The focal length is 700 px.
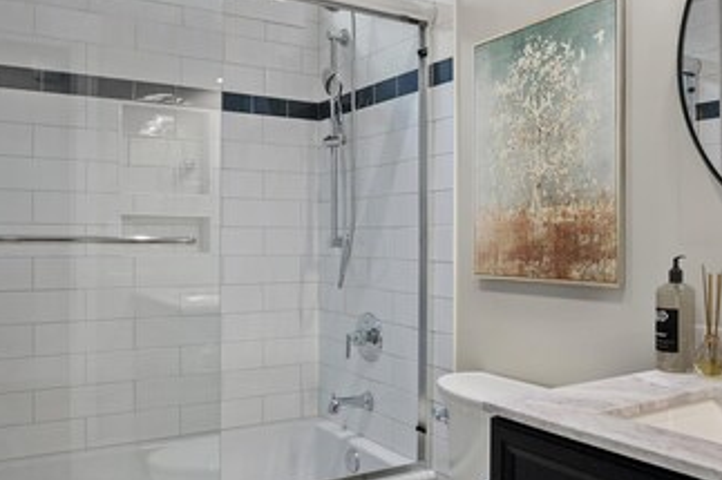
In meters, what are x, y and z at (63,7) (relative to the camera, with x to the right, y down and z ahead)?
(-0.86, -0.68, 2.08)

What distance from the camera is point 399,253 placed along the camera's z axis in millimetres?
2397

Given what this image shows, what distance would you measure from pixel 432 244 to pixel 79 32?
1245 mm

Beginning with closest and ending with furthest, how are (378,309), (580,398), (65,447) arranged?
(580,398)
(65,447)
(378,309)

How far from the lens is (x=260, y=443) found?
2.61 m

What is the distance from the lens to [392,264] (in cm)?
243

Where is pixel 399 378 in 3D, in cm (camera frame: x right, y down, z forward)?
(13, 48, 239)

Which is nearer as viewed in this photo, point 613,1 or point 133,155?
point 613,1

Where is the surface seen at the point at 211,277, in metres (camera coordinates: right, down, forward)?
(-0.48, 0.12, 2.24)

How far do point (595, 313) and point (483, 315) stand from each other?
423 millimetres

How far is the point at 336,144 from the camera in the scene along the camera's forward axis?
2.73 meters

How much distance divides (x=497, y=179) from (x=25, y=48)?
1.43 m

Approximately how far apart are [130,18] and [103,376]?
1.08 metres

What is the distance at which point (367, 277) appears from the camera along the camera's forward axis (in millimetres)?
2551

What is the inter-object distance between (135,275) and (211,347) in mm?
328

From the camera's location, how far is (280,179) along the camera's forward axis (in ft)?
9.23

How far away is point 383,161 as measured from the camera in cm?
250

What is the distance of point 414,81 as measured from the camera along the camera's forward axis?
7.69 feet

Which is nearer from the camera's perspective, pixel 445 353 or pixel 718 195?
pixel 718 195

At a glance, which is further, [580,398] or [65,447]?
[65,447]

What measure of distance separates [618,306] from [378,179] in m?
1.12

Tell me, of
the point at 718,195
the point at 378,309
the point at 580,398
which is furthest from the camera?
the point at 378,309

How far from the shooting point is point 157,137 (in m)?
2.20
